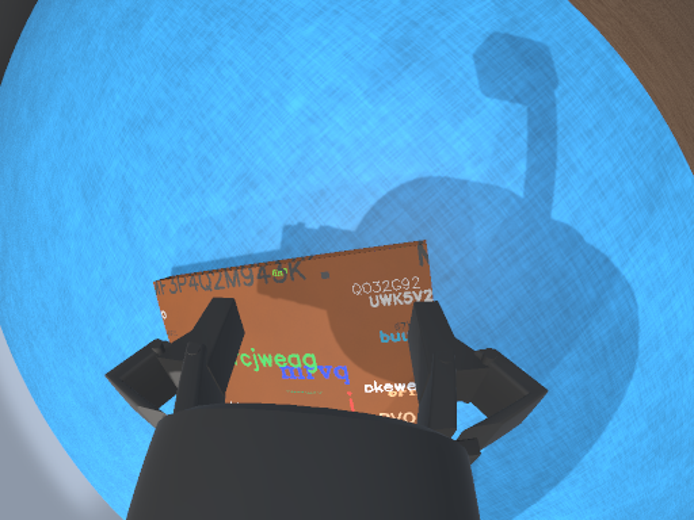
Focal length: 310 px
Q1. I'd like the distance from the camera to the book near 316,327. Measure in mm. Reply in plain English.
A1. Close to 149mm.

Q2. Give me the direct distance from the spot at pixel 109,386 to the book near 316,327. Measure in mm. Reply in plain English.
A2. My estimate is 295mm.

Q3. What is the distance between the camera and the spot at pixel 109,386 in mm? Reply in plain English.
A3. The spot at pixel 109,386 sits about 253mm away.

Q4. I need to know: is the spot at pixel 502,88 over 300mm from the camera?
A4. No

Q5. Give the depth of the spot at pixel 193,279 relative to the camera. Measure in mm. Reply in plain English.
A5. I'd estimate 164mm.

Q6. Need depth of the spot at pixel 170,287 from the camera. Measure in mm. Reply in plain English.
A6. Roughly 171mm.

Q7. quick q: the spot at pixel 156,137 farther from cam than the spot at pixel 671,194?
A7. Yes

